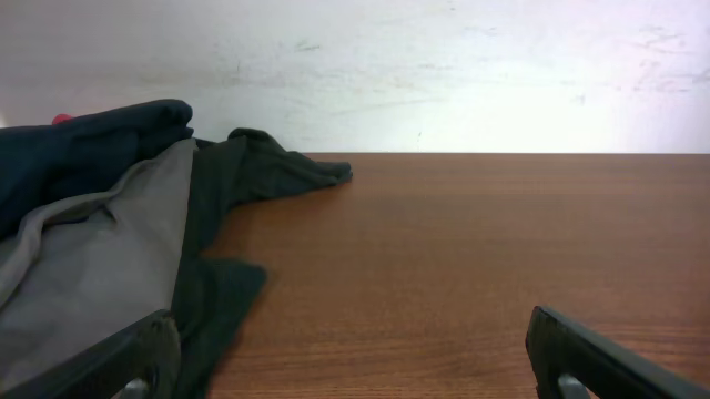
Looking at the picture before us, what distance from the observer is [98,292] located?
23.2 cm

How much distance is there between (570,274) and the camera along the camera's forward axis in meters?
0.366

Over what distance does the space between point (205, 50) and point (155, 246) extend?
1.241 ft

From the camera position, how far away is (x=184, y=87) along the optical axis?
0.565m

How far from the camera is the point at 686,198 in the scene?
1.679 ft

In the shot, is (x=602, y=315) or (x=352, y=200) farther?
(x=352, y=200)

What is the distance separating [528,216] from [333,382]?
330mm

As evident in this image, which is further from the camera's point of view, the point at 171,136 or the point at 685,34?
the point at 685,34

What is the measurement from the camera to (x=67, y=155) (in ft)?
0.909

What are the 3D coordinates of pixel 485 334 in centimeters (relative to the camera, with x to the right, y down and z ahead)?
(10.8, 11.2, 30.0)

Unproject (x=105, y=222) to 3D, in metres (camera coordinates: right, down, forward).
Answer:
(-0.192, 0.017, 0.273)

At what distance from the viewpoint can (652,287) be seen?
13.89 inches

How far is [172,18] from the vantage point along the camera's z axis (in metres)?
0.515

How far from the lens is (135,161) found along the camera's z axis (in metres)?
0.347

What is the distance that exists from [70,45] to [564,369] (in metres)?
0.703

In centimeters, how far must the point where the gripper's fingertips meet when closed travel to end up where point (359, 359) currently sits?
20.2

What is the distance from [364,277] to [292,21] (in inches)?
15.41

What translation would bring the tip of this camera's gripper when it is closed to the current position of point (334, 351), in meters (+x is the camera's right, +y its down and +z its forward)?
(-0.016, 0.085, 0.186)

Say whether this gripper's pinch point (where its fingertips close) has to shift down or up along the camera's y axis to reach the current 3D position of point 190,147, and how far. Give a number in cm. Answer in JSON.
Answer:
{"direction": "up", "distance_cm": 9.2}

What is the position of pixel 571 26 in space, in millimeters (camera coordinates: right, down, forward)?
(326, -264, 540)

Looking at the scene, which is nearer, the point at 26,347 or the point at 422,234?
the point at 26,347

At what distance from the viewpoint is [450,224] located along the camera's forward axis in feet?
1.445

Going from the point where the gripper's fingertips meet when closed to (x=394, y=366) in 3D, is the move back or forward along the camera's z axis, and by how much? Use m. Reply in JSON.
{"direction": "forward", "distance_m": 0.177}

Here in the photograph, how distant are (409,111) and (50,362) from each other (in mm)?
531

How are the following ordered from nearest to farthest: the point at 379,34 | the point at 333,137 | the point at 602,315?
the point at 602,315
the point at 379,34
the point at 333,137

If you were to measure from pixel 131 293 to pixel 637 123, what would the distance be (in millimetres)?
771

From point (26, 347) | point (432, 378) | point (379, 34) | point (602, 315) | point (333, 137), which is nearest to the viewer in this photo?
point (26, 347)
